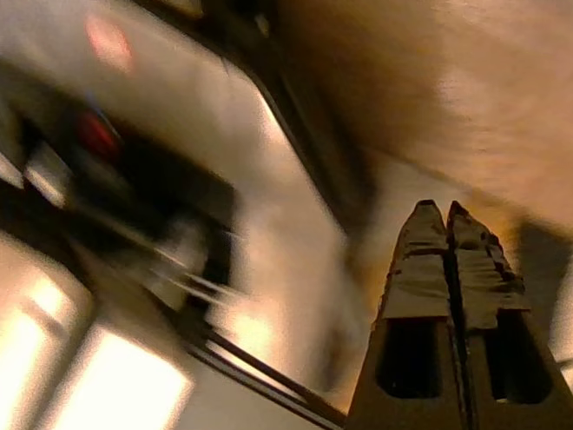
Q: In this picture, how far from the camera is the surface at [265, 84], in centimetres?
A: 44.0 cm
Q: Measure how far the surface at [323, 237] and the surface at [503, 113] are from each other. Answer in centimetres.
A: 25.5 cm
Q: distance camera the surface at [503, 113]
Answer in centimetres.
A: 58.2 cm
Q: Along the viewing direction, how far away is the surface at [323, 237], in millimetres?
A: 494 mm
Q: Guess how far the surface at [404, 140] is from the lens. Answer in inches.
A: 25.4 in
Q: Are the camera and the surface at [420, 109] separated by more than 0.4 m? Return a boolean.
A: True
